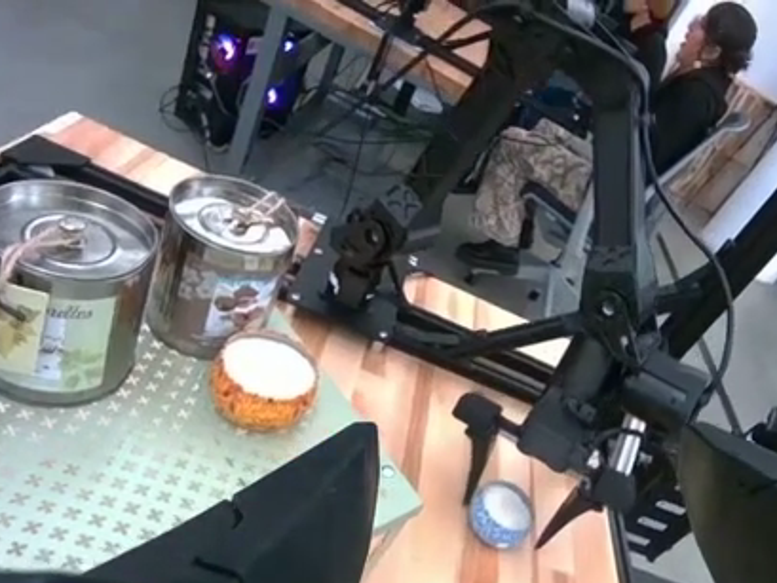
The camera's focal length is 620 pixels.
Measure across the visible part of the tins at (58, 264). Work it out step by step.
Real span ≈ 11.8 cm
Edges: (30, 401), (75, 183)
Span in pixels = √((75 - 30)² + (401 - 183)²) = 223 px
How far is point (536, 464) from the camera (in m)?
0.720
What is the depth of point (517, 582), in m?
0.581
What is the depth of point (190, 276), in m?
0.368
